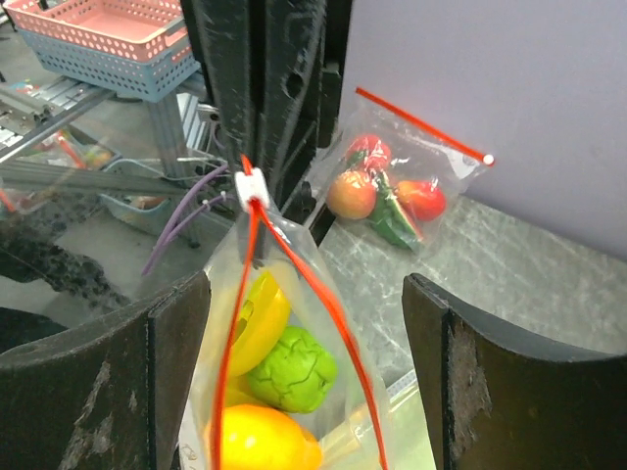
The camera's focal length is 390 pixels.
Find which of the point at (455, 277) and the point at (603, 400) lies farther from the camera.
the point at (455, 277)
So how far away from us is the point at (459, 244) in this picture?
24.4 inches
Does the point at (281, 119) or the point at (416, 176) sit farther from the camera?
the point at (416, 176)
